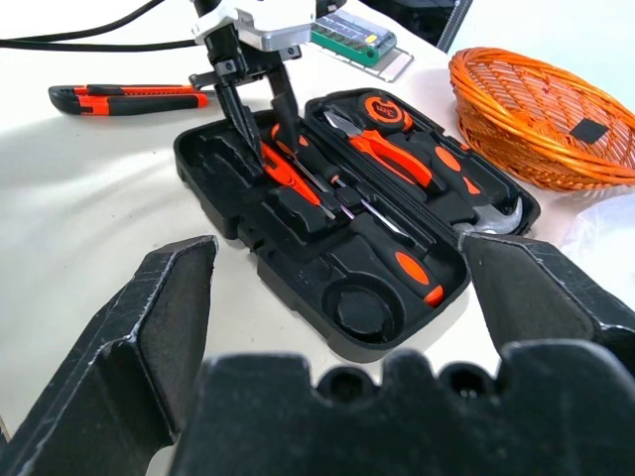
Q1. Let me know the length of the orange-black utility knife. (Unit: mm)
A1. close to 137 mm

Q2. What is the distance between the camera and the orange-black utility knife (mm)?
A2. I'd say 356 mm.

